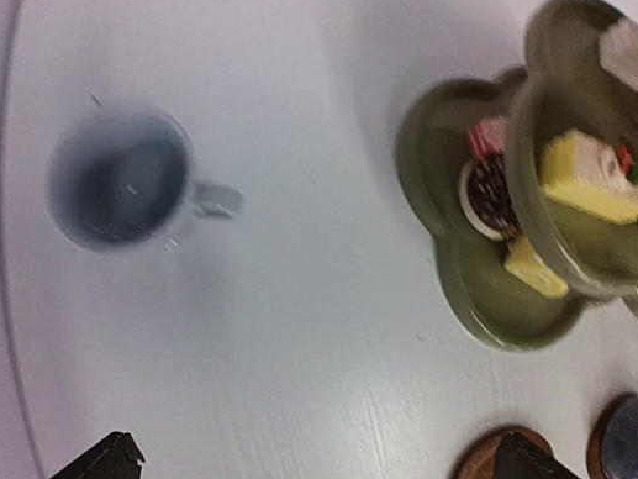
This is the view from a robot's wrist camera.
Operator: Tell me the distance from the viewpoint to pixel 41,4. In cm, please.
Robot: ~31.6 cm
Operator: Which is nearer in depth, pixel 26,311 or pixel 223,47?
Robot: Pixel 26,311
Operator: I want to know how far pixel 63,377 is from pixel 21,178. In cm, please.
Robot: ~16.7 cm
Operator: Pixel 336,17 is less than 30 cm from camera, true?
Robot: No
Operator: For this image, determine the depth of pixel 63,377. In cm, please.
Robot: ~27.2 cm
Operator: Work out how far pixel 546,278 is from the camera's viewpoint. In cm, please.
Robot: ~30.2 cm
